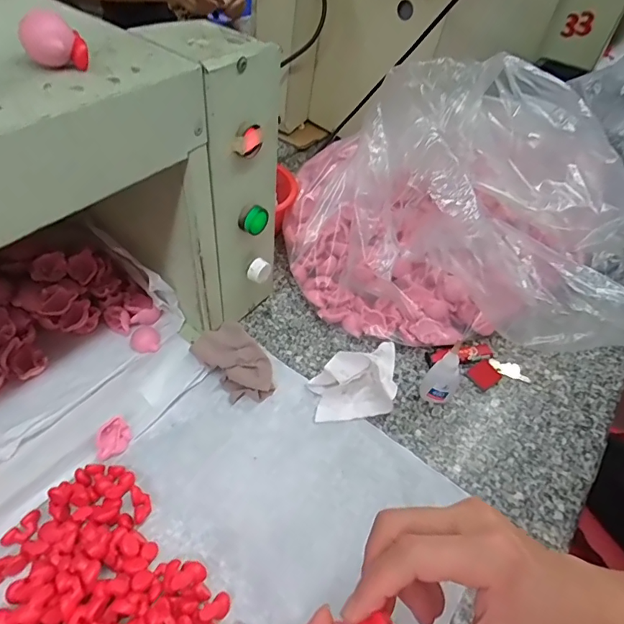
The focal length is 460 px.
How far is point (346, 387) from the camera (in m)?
0.449
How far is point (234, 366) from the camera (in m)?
0.454
